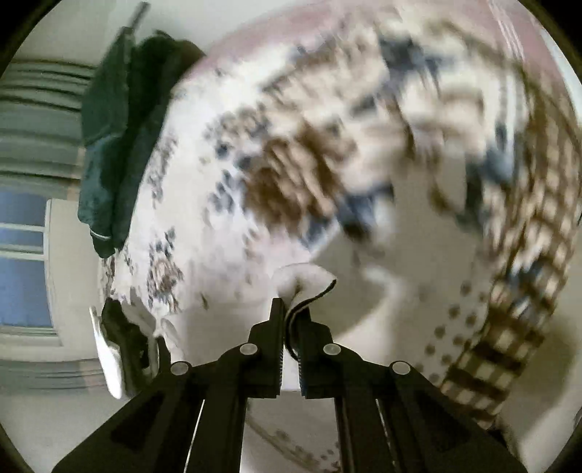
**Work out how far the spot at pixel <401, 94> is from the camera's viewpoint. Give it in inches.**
Approx. 5.8 inches.

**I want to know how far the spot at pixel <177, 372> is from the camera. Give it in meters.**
Approx. 0.060 meters.

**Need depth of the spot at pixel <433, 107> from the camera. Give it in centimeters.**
Approx. 13.0 centimeters.

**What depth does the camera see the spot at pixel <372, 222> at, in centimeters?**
Approx. 16.5 centimeters.

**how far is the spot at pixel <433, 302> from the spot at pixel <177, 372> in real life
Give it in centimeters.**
Approx. 15.3 centimeters.

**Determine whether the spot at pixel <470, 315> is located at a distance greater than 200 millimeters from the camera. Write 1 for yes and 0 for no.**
0

